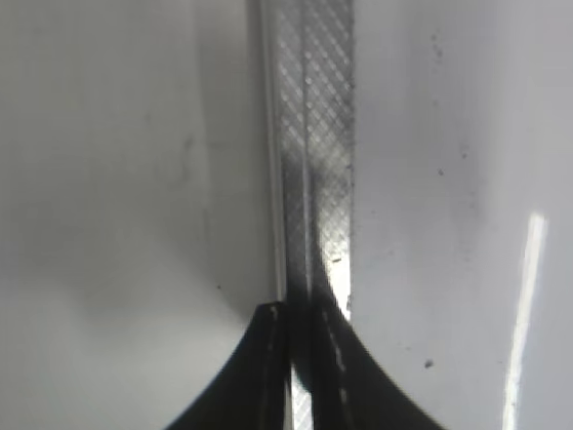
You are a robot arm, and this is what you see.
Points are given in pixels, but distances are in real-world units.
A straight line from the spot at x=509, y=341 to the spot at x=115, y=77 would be 11.2 cm long.
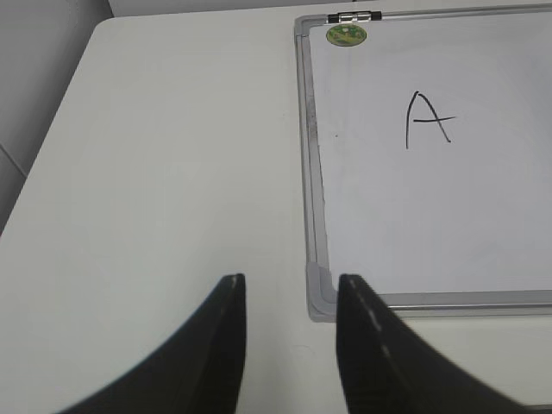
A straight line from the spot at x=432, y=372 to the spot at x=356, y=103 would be 45.1 cm long.
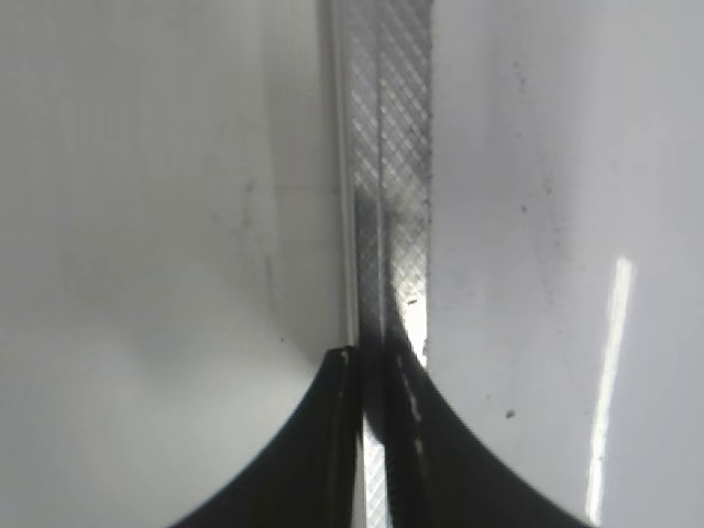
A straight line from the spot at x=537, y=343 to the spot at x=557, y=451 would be 3.3 cm long.
